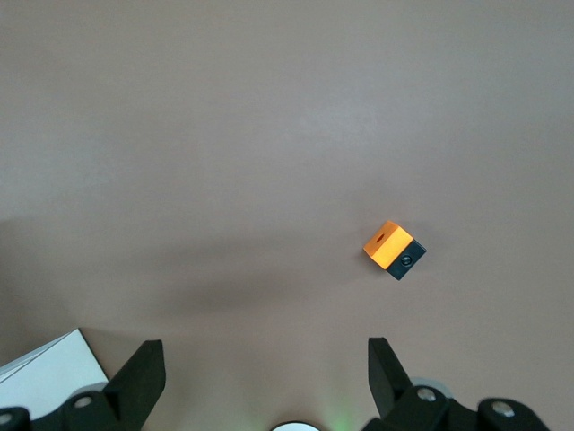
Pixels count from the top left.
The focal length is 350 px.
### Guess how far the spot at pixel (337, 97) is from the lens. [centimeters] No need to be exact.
62 centimeters.

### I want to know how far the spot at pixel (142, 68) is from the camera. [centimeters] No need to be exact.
62 centimeters.

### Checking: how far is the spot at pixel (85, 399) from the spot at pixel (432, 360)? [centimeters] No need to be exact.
71 centimeters.

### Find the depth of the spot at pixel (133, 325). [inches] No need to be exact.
27 inches.

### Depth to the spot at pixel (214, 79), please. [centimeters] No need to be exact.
62 centimeters.

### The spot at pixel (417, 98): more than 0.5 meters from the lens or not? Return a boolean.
True

